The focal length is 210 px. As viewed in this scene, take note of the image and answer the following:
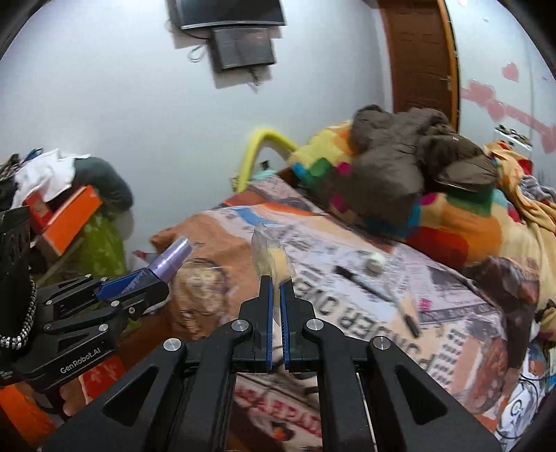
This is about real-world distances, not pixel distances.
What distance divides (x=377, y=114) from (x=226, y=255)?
25.45 inches

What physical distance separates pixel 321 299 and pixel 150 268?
304 mm

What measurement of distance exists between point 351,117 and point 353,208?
180.8 cm

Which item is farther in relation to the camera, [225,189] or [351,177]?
[225,189]

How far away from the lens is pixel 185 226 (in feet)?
1.803

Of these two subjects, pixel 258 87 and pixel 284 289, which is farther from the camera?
pixel 258 87

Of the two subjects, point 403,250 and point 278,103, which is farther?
point 278,103

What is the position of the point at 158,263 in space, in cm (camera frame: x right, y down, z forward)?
(-9.5, 2.7, 16.1)

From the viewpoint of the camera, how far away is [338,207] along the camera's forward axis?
661 millimetres

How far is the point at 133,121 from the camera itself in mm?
831

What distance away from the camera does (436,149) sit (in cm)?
39.7

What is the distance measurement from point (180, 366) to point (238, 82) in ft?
4.606

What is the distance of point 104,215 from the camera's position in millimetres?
854

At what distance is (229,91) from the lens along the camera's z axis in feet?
3.529

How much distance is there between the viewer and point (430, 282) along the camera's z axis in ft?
1.081

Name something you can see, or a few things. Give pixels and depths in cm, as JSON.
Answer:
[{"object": "pen", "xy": [410, 322], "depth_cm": 28.5}, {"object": "black marker", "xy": [361, 283], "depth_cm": 37.0}, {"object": "colourful blanket", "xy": [452, 226], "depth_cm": 37.1}]

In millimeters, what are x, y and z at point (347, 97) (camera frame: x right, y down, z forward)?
(737, -1280, 1689)

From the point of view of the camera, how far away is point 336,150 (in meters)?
0.728
